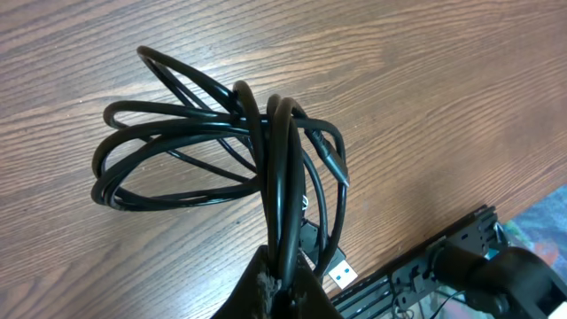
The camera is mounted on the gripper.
* **the spot at (458, 71) distance from lens:** 490 millimeters
* **the spot at (43, 42) distance from lens:** 293 millimeters
* **the spot at (73, 136) distance from lens:** 305 millimeters
* **the spot at (416, 259) distance from lens:** 445 millimeters
* **the spot at (282, 49) distance from lens:** 380 millimeters
* **the spot at (224, 178) distance from lens:** 363 millimeters
